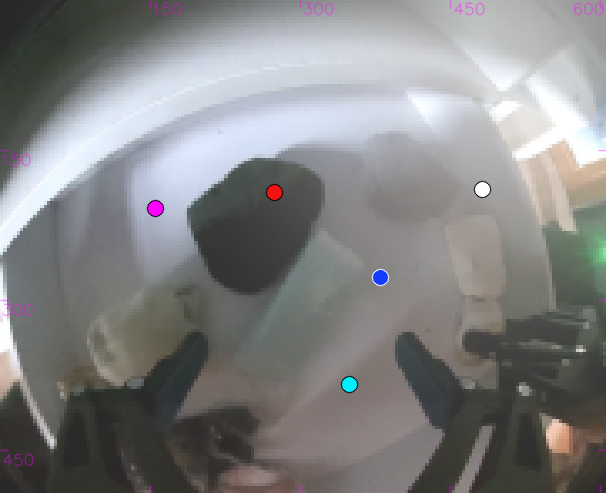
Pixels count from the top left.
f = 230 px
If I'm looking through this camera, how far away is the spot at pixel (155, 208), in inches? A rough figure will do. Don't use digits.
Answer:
Six inches.
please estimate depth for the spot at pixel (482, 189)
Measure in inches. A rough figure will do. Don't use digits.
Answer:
Six inches.
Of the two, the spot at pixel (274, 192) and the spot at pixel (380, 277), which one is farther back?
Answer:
The spot at pixel (380, 277).
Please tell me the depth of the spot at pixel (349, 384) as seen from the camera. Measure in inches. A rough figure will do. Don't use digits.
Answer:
Six inches.
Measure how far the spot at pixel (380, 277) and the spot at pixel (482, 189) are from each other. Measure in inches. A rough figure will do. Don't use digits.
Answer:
Five inches.
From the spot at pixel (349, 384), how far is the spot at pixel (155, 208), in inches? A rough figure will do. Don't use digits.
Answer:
Eight inches.
